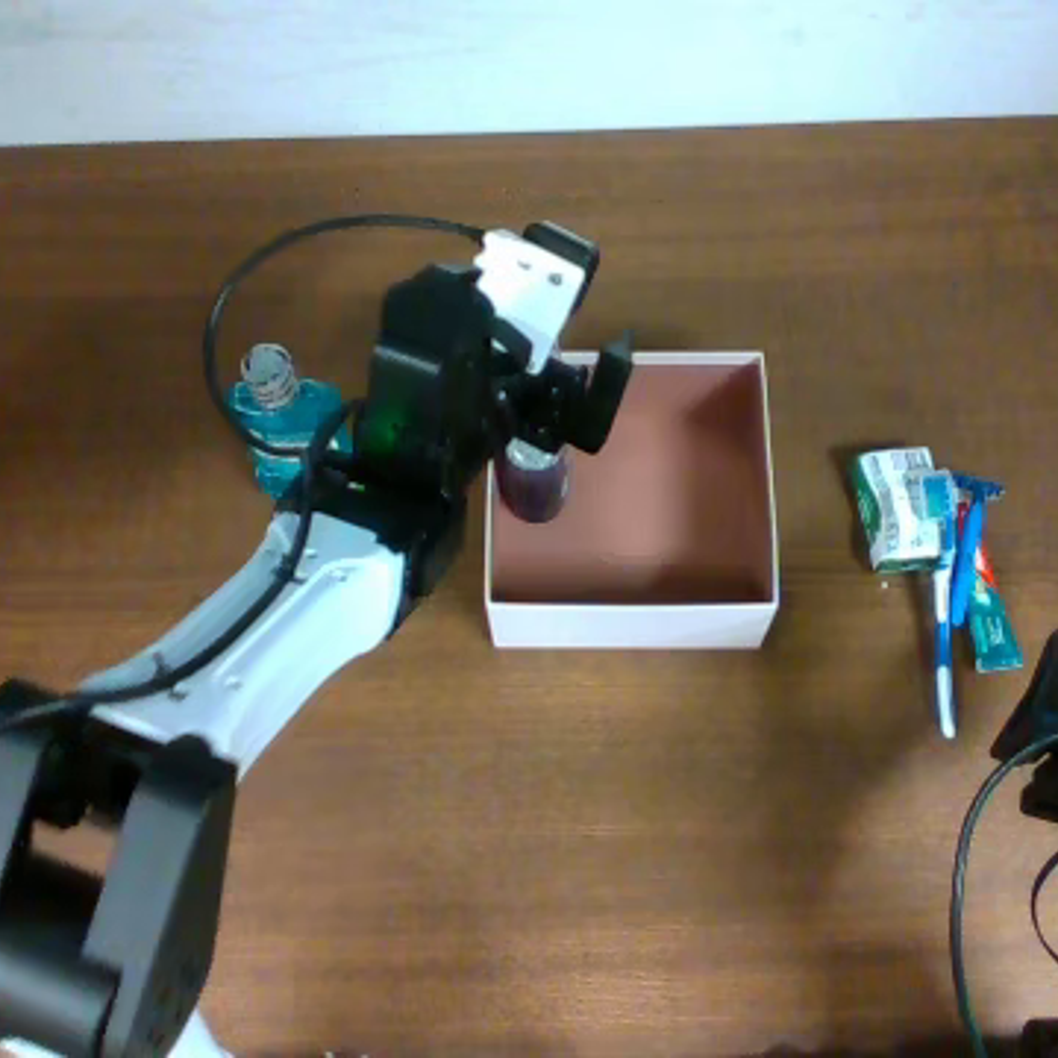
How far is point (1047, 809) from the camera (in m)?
0.740
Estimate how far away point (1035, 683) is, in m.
0.766
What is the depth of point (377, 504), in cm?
64.9
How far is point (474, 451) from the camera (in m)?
0.717
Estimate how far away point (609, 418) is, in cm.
79.0
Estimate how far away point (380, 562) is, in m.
0.608
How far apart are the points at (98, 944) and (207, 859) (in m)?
0.044
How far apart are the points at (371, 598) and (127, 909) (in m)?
0.192
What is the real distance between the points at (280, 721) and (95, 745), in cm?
8.7
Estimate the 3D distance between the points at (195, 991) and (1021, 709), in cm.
48.1
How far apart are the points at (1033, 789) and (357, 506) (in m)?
0.398
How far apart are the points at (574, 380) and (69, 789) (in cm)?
36.8
